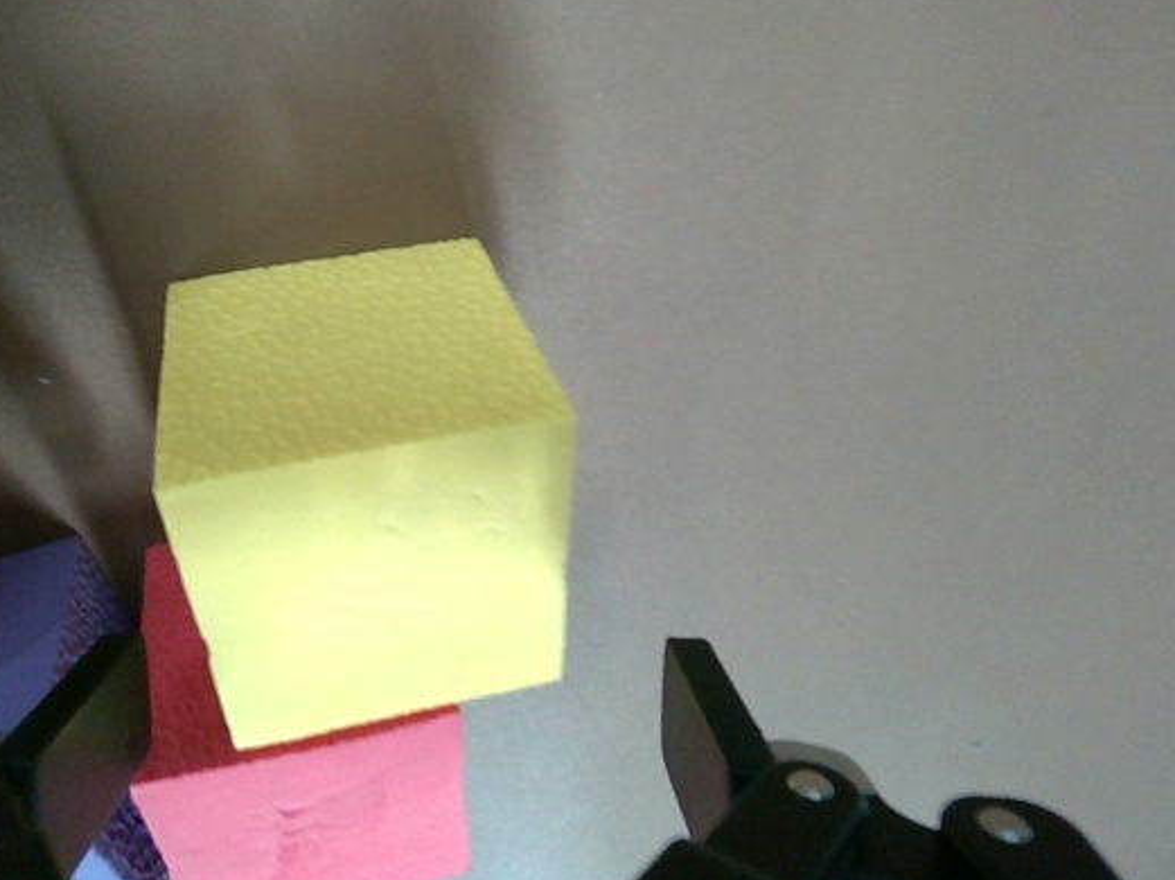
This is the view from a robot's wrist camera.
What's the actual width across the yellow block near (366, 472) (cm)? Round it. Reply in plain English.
To grasp the yellow block near (366, 472), the gripper must open about 6 centimetres.

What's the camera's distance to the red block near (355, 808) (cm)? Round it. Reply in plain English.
The red block near (355, 808) lies at roughly 17 centimetres from the camera.

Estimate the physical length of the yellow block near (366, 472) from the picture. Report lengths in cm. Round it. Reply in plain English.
Physically, the yellow block near (366, 472) is about 8 centimetres in length.

